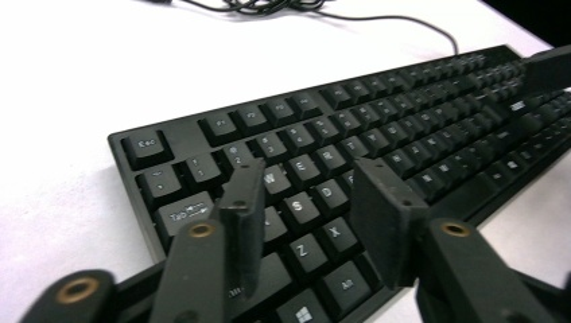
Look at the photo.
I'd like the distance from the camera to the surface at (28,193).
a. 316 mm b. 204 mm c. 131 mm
c
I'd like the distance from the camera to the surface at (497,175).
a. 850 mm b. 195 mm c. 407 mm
b
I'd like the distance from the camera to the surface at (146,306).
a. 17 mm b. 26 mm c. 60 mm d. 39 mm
c
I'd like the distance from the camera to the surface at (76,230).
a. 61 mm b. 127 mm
b
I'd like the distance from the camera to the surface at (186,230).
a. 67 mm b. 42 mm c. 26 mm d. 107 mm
a
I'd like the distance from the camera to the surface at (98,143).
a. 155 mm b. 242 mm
a
